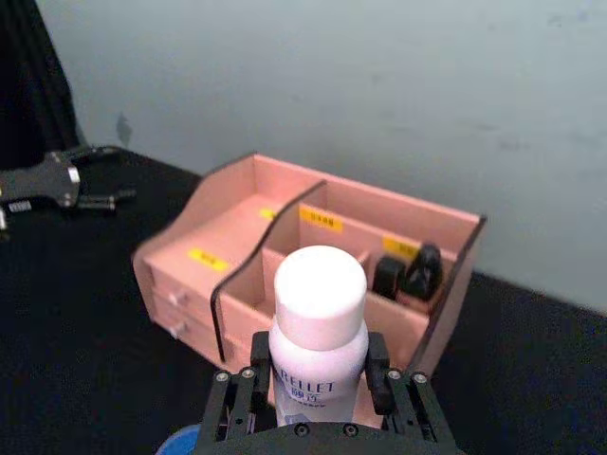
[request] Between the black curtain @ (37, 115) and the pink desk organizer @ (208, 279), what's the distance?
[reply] 31.9 in.
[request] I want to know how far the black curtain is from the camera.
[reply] 34.2 in.
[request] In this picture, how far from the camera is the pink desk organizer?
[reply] 13.6 in.
